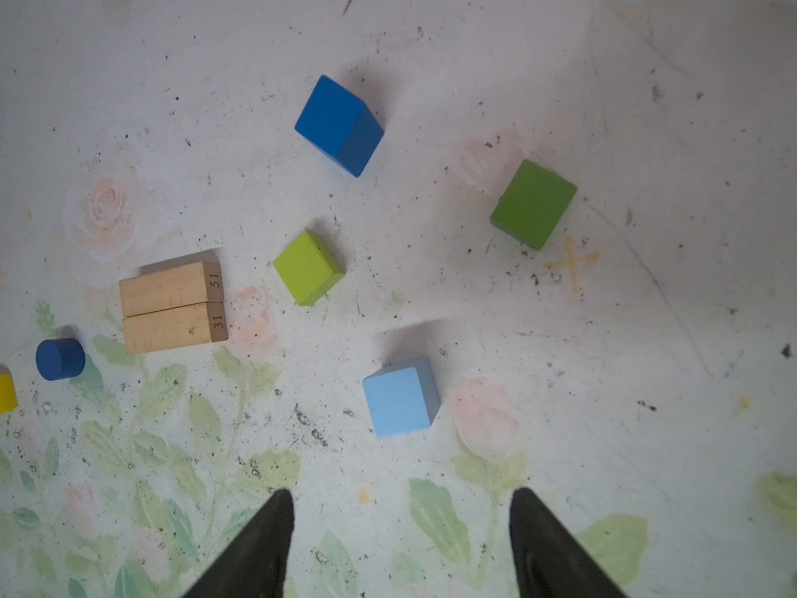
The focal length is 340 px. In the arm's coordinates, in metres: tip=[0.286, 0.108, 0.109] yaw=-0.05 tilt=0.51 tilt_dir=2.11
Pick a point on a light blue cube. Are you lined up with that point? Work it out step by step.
Light blue cube: at (403, 399)
Spot straight below the gripper: (450, 403)
Offset right in the picture ≈ -0.018 m
Offset up in the picture ≈ 0.009 m
Picture right, in the arm's axes = (cos(yaw), sin(yaw)) = (cos(-0.05), sin(-0.05)) = (0.999, -0.050)
Picture up, in the arm's axes = (-sin(yaw), cos(yaw)) = (0.050, 0.999)
Move = offset right × picture right + offset up × picture up = -0.018 × (0.999, -0.050) + 0.009 × (0.050, 0.999) = (-0.018, 0.010) m
Target = tip + move = (0.286, 0.108) + (-0.018, 0.010) = (0.268, 0.118) m
Distance to move = √((-0.018)² + 0.010²) = 0.021 m
Lined up (within 0.02 m)? 0.021 ≥ 0.02, so no
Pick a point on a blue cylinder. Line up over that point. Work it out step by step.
Blue cylinder: at (61, 356)
Spot straight below the gripper: (450, 403)
Offset right in the picture ≈ -0.292 m
Offset up in the picture ≈ 0.016 m
Picture right, in the arm's axes = (cos(yaw), sin(yaw)) = (cos(-0.05), sin(-0.05)) = (0.999, -0.050)
Picture up, in the arm's axes = (-sin(yaw), cos(yaw)) = (0.050, 0.999)
Move = offset right × picture right + offset up × picture up = -0.292 × (0.999, -0.050) + 0.016 × (0.050, 0.999) = (-0.291, 0.031) m
Target = tip + move = (0.286, 0.108) + (-0.291, 0.031) = (-0.005, 0.139) m
Distance to move = √((-0.291)² + 0.031²) = 0.293 m
Already lined up (within 0.02 m)? 0.293 ≥ 0.02, so no
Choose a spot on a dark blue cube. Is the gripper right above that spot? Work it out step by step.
Dark blue cube: at (336, 123)
Spot straight below the gripper: (450, 403)
Offset right in the picture ≈ -0.054 m
Offset up in the picture ≈ 0.139 m
Picture right, in the arm's axes = (cos(yaw), sin(yaw)) = (cos(-0.05), sin(-0.05)) = (0.999, -0.050)
Picture up, in the arm's axes = (-sin(yaw), cos(yaw)) = (0.050, 0.999)
Move = offset right × picture right + offset up × picture up = -0.054 × (0.999, -0.050) + 0.139 × (0.050, 0.999) = (-0.047, 0.142) m
Target = tip + move = (0.286, 0.108) + (-0.047, 0.142) = (0.239, 0.250) m
Distance to move = √((-0.047)² + 0.142²) = 0.150 m
Lined up (within 0.02 m)? 0.150 ≥ 0.02, so no
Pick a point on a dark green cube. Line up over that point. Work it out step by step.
Dark green cube: at (532, 204)
Spot straight below the gripper: (450, 403)
Offset right in the picture ≈ 0.041 m
Offset up in the picture ≈ 0.098 m
Picture right, in the arm's axes = (cos(yaw), sin(yaw)) = (cos(-0.05), sin(-0.05)) = (0.999, -0.050)
Picture up, in the arm's axes = (-sin(yaw), cos(yaw)) = (0.050, 0.999)
Move = offset right × picture right + offset up × picture up = 0.041 × (0.999, -0.050) + 0.098 × (0.050, 0.999) = (0.046, 0.096) m
Target = tip + move = (0.286, 0.108) + (0.046, 0.096) = (0.332, 0.204) m
Distance to move = √(0.046² + 0.096²) = 0.106 m
Already lined up (within 0.02 m)? 0.106 ≥ 0.02, so no
